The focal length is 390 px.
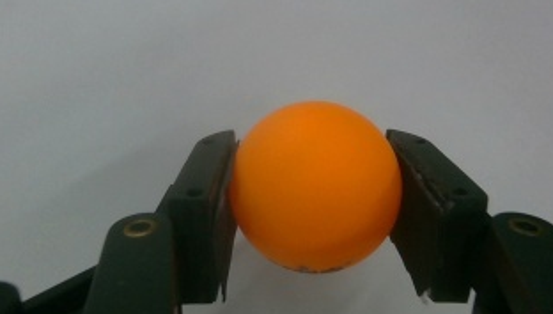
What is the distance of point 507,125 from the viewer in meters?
0.184

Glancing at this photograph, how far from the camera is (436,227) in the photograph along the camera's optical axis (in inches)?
2.53

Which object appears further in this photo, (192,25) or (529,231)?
(192,25)

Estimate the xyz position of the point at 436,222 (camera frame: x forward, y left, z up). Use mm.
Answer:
(64, -26, -11)

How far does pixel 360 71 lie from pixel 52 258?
0.148 meters

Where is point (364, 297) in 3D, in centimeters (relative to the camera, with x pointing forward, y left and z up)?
(13.6, -3.0, -4.9)

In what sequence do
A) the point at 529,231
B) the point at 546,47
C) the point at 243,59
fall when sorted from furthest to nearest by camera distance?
the point at 546,47 > the point at 243,59 > the point at 529,231

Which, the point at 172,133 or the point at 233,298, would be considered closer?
the point at 233,298

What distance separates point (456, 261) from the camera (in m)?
0.065

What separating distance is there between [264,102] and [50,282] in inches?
4.05

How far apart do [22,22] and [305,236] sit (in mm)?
170

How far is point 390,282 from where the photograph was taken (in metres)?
0.140

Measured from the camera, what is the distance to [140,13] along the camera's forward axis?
7.07 inches

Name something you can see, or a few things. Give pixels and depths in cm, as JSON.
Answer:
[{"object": "orange ball", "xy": [314, 185], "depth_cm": 6.9}]

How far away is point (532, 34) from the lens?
221 mm

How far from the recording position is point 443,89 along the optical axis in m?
0.189

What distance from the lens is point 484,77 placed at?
198 mm

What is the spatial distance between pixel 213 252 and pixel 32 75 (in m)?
0.135
